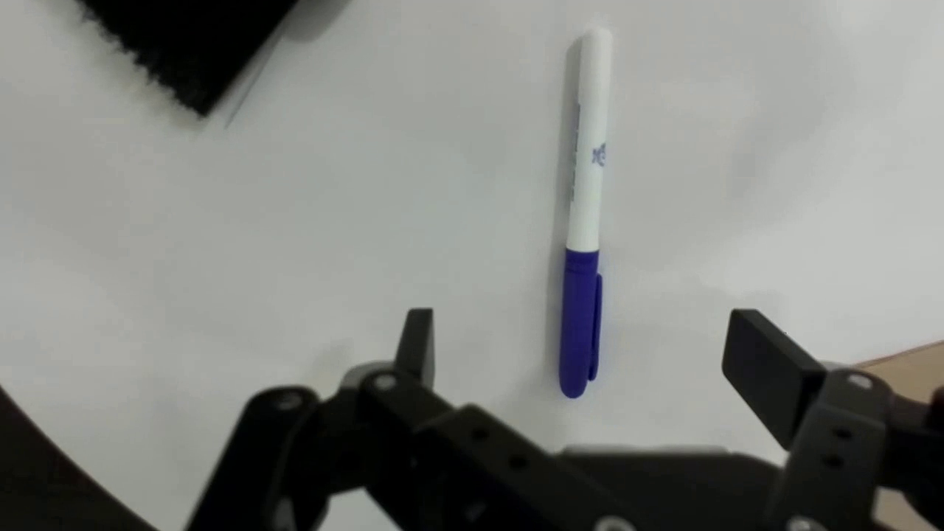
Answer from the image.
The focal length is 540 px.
> depth of the slim white marker located at (590, 161)
Report lengths in cm.
19.6
> Can you estimate how wide the smooth blue cap located at (577, 353) actually is in cm?
1.7
